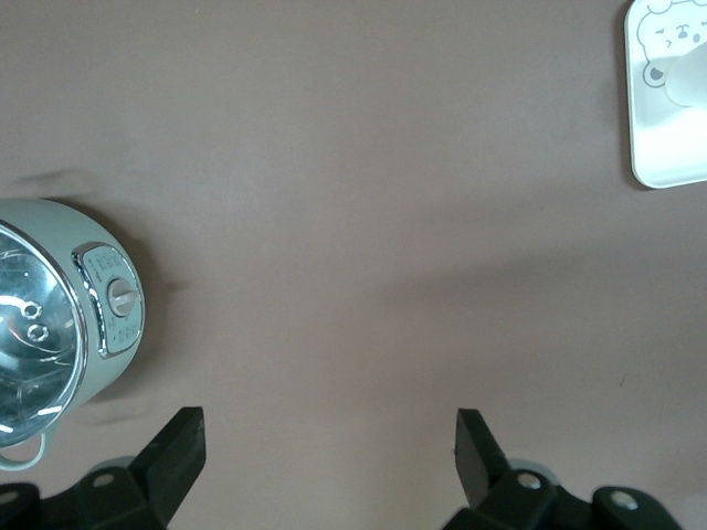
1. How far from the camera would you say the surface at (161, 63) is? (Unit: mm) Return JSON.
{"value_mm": 484}
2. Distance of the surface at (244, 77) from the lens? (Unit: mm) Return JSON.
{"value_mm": 489}
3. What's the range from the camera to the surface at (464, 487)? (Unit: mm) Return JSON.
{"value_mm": 138}
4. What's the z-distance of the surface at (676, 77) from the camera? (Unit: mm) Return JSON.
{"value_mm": 488}
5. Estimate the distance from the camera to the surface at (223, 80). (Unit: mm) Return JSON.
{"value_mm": 489}
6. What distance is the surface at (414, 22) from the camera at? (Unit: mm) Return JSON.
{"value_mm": 482}
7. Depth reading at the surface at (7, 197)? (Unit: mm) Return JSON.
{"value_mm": 508}
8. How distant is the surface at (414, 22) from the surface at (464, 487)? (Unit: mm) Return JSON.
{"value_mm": 492}
